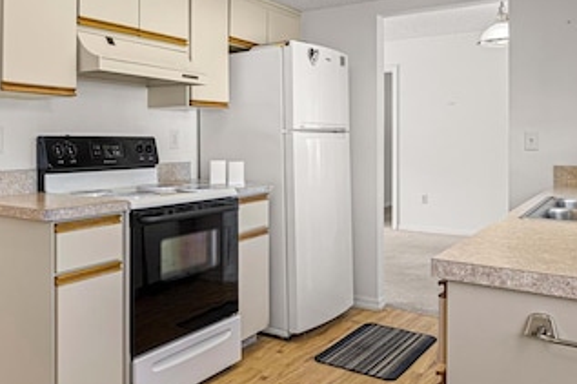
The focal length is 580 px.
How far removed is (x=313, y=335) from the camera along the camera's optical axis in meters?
3.61

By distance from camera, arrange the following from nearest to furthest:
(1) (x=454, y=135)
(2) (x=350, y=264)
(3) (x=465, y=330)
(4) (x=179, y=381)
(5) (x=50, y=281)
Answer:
(3) (x=465, y=330) → (5) (x=50, y=281) → (4) (x=179, y=381) → (2) (x=350, y=264) → (1) (x=454, y=135)

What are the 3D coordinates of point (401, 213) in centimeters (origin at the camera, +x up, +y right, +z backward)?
(-24, 134, -732)

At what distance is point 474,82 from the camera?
22.2 feet

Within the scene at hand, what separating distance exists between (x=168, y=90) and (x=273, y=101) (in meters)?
0.63

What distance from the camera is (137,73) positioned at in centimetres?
261

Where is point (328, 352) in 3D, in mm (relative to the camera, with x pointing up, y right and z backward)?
(-865, 199, -3334)

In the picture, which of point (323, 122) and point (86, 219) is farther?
point (323, 122)

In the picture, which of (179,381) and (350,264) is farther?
(350,264)

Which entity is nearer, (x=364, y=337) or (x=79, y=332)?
(x=79, y=332)

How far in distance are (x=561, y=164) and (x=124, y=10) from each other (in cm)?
265

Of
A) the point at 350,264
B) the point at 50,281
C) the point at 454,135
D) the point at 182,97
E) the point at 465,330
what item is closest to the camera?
the point at 465,330

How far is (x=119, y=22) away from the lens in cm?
266

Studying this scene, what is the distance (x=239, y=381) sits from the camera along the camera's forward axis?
9.55 ft

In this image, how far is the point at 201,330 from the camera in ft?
9.16

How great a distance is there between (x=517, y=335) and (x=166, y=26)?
2304mm

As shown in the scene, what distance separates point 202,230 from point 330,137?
50.7 inches

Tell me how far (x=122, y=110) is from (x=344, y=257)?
5.75ft

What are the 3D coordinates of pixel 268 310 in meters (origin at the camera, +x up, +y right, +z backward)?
(-0.68, -0.13, -3.48)

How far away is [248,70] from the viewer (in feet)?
11.4

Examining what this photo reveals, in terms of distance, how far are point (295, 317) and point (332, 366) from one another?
426 millimetres

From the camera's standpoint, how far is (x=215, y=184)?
333 centimetres

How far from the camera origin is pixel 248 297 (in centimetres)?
326
